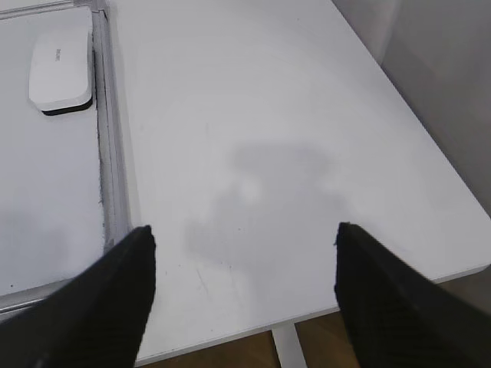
As far as I can tell, the eraser located at (59, 68) is 416 mm from the camera.
A gripper closing on the eraser located at (59, 68) needs an opening of about 66 mm.
